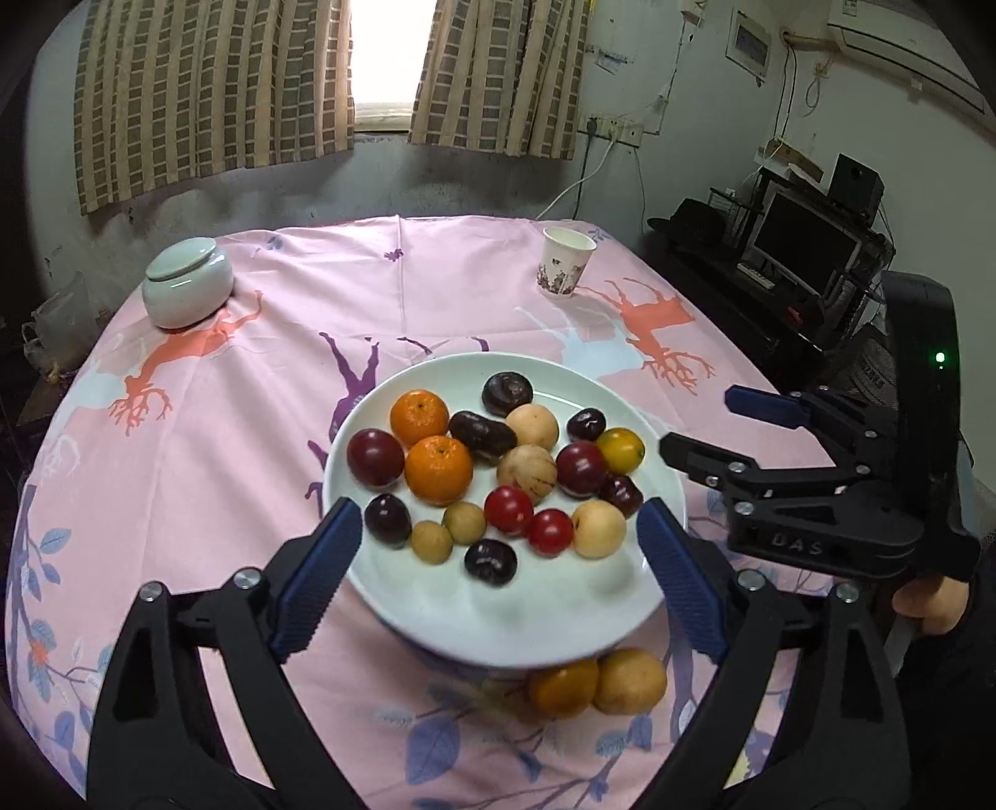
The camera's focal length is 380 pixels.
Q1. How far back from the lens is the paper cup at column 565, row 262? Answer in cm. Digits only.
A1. 45.7

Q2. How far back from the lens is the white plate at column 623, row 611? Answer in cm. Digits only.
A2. 20.2

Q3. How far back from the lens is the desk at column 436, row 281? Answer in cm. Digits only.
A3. 48.6

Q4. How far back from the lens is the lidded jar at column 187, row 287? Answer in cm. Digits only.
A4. 33.3

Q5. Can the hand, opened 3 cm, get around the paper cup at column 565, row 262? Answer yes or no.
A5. No.

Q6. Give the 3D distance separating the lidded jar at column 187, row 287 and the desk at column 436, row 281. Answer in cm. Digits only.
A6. 33.0

